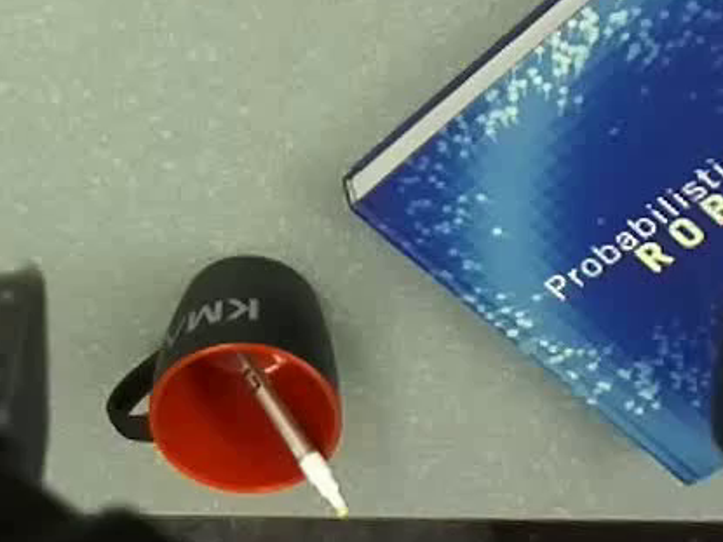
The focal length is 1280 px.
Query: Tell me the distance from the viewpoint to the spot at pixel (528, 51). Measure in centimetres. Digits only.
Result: 55.4
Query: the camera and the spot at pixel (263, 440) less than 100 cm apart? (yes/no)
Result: Yes.
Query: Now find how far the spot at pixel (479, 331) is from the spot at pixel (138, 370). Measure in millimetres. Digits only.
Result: 175
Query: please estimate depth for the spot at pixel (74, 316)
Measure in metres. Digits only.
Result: 0.664
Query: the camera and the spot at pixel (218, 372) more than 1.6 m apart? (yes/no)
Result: No.
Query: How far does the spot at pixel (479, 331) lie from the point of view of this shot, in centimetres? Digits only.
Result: 67.8
